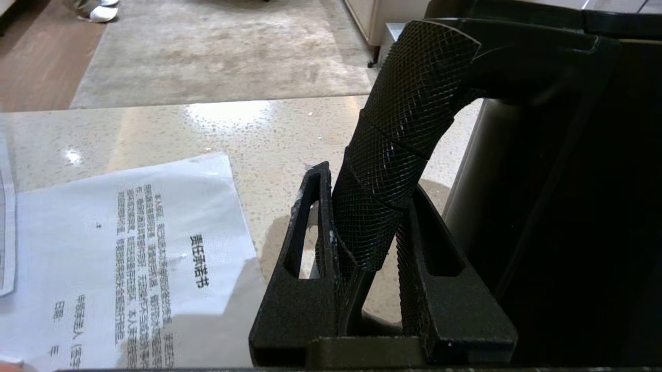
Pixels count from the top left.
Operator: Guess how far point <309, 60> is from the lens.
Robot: Maybe 195.3 cm.
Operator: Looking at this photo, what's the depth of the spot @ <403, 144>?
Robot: It's 8.8 cm away.
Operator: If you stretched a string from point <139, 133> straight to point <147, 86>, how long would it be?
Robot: That's roughly 158.6 cm.
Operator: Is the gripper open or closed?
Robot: Partly open, around a black textured piece.
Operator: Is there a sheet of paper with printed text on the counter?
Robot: Yes, there is.
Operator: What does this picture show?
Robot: A black gripper is around a black textured piece beside a large dark object on a pale speckled counter, with a printed sheet of paper to the left and a rug on the floor beyond.
